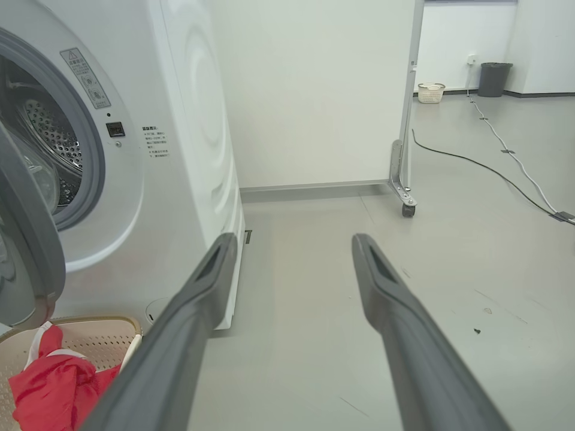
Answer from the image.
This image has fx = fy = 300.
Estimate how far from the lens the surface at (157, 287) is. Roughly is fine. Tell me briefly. 55 cm.
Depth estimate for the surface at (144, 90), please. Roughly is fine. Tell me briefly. Estimated at 37 cm.
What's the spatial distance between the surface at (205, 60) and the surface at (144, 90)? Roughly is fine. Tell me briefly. About 24 cm apart.
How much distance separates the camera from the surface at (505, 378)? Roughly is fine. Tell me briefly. Looks like 52 cm.
